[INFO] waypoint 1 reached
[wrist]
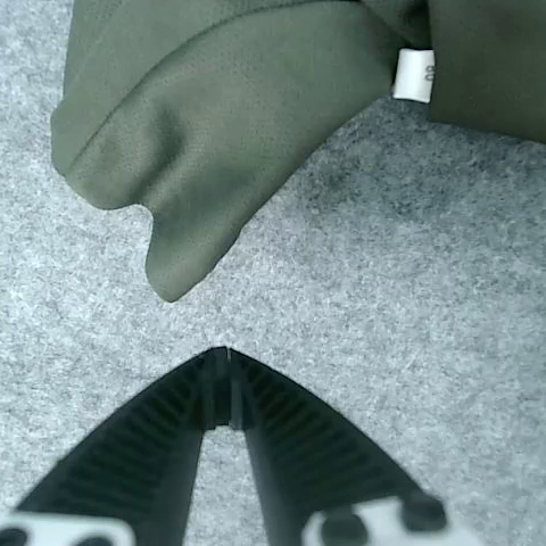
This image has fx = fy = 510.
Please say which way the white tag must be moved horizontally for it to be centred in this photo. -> left
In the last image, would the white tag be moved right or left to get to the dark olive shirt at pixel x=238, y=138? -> left
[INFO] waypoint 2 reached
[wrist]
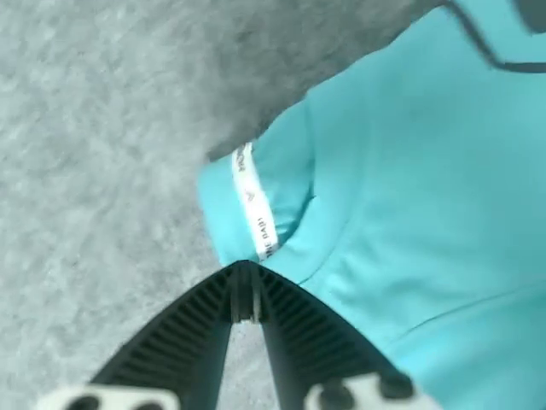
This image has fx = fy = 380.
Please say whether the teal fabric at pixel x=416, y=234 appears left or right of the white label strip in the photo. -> right
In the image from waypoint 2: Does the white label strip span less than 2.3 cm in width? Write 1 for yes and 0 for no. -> 1
